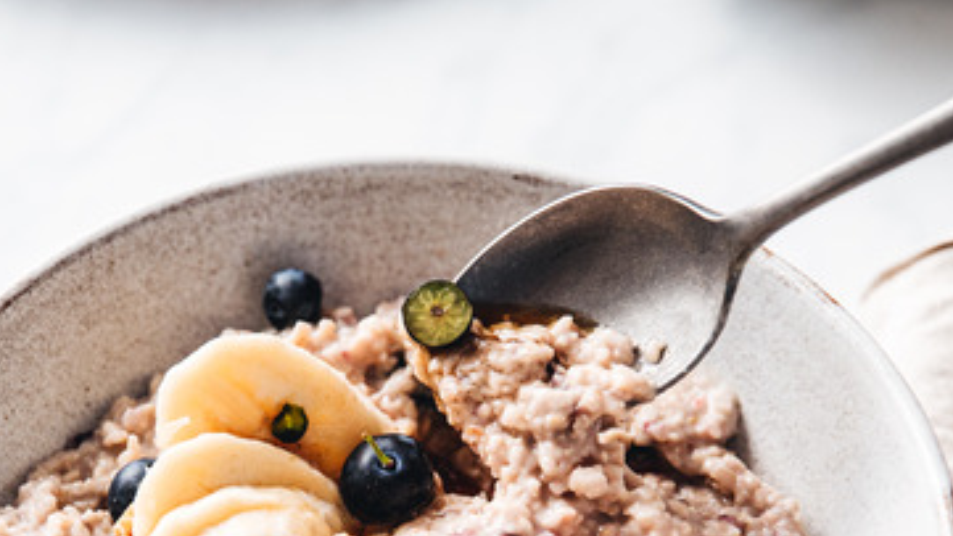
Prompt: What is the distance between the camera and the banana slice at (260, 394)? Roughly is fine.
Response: 339 millimetres

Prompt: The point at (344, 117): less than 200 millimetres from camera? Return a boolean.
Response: False

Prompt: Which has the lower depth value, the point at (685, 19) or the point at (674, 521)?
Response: The point at (674, 521)

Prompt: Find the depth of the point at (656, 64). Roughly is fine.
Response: 454 millimetres

